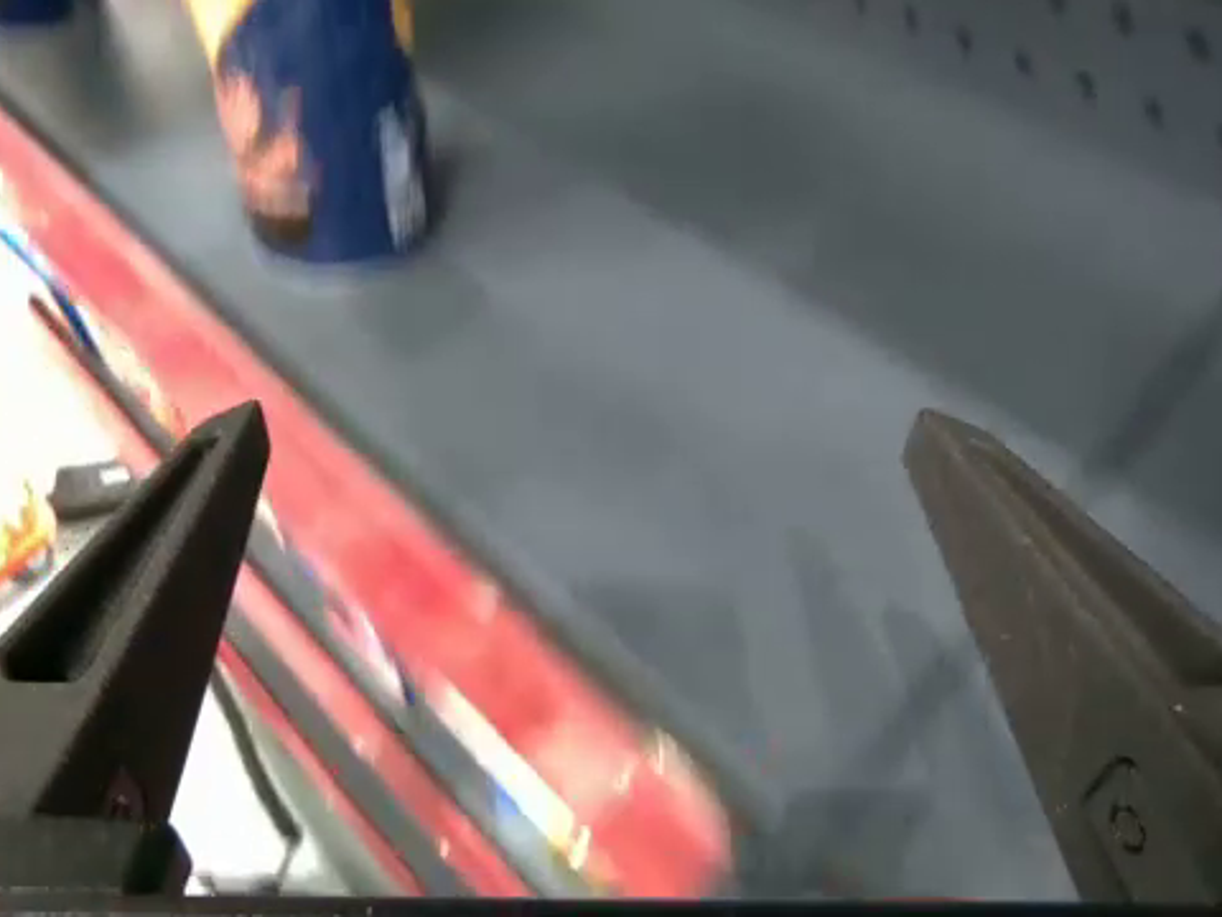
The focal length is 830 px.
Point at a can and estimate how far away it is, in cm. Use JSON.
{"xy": [319, 105], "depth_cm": 22.9}
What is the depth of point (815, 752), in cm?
18.7
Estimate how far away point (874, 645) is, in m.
0.202
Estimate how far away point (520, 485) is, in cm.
23.3
